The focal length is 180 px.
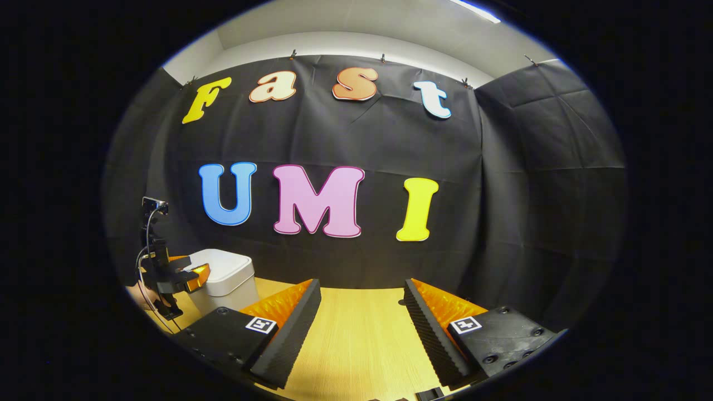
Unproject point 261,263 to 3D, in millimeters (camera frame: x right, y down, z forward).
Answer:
(-451, 305, 703)

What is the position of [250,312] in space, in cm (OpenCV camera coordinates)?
(-6.6, 7.5, 7.5)

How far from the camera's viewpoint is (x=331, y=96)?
1.985 feet

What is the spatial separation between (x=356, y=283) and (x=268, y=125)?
880 millimetres

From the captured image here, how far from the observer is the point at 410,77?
0.637 meters

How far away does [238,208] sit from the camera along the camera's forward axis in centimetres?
62.8

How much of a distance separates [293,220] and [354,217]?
0.239 m

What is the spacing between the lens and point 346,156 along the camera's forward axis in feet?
2.071

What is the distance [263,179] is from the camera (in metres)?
0.617

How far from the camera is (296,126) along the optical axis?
1.964 feet

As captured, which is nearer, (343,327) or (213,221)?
(343,327)

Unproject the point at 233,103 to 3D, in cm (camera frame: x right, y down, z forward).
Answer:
(-58.4, -54.1, 53.5)

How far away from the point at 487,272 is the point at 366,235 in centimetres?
67.0

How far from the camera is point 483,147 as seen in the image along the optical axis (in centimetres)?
71.2

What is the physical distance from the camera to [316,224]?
66.6 cm

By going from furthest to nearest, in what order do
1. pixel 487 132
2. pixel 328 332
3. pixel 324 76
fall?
pixel 487 132 → pixel 324 76 → pixel 328 332

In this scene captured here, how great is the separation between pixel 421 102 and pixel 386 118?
0.216 m

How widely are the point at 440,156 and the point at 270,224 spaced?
787 mm

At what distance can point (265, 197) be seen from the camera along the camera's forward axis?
63.3cm

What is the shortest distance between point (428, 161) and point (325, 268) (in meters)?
0.680

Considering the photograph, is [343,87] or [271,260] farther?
[271,260]

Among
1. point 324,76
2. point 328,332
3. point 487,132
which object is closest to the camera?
point 328,332

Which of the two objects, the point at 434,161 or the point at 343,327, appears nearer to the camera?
the point at 343,327
